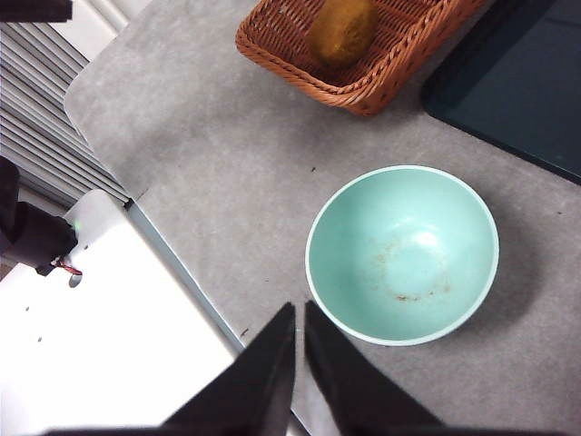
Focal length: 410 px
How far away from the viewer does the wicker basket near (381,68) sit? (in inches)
12 in

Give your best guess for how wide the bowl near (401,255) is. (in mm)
117 mm

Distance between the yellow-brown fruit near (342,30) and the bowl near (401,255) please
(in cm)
21 cm

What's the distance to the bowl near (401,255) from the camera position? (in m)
0.31 m

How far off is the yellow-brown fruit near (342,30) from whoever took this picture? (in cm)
37 cm

